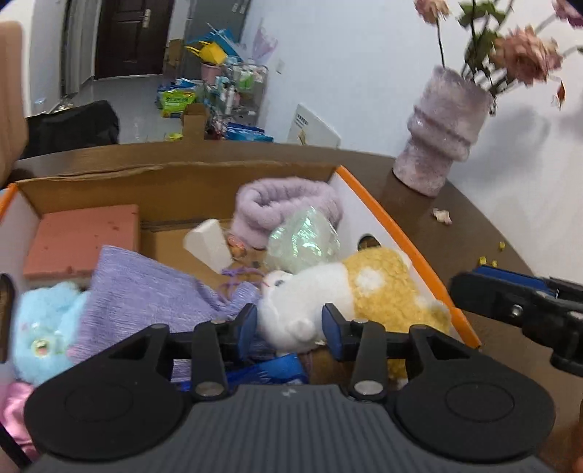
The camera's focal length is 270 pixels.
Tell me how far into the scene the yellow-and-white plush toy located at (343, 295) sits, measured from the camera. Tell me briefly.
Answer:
About 16.2 cm.
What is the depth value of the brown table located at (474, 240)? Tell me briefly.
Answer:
Somewhere near 40.5 cm.
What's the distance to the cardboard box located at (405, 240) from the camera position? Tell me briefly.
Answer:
Close to 21.1 cm.
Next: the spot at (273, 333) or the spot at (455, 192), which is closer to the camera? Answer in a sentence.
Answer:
The spot at (273, 333) is closer to the camera.
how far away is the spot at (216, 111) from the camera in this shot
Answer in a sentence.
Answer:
Its depth is about 180.0 cm.
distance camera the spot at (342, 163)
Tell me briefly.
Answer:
About 45.4 cm from the camera.
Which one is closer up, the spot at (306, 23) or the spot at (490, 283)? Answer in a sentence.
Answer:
The spot at (490, 283) is in front.
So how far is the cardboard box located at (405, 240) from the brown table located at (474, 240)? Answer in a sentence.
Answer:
My estimate is 30.3 cm.
